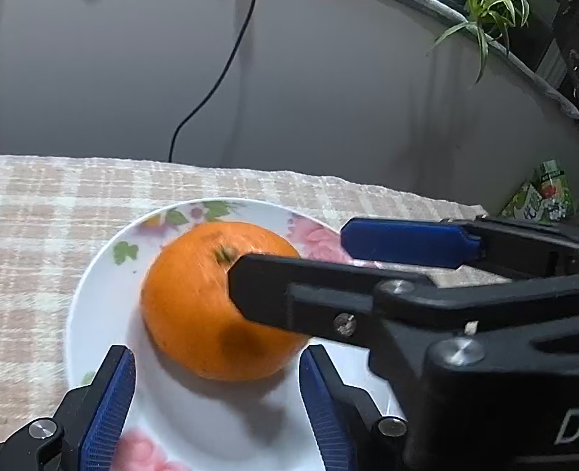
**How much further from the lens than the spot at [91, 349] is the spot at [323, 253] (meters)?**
0.096m

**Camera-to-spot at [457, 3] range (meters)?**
0.421m

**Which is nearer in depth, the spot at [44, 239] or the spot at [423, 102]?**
the spot at [44, 239]

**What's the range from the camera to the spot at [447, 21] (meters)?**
0.401m

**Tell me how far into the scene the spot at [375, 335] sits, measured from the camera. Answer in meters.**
0.070m

